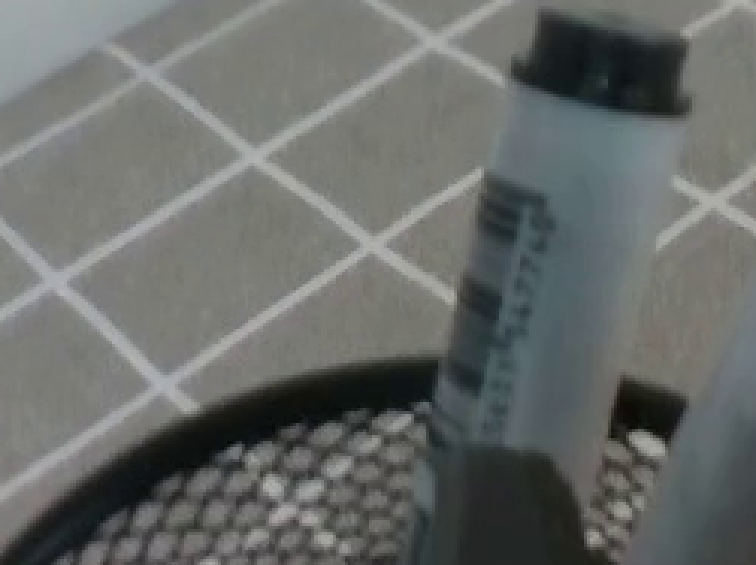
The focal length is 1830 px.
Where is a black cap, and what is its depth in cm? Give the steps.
Location: (615, 61)
Endpoints: (533, 44), (678, 76)
Apparent size = sqrt((678 - 533)^2 + (76 - 44)^2) = 148 px
Real size ≈ 1.2 cm
Distance from the camera = focal length * real size / apparent size = 1830 * 1.2 / 148 = 14.8 cm
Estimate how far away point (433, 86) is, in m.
0.368
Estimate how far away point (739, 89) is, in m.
0.347
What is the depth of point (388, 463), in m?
0.182
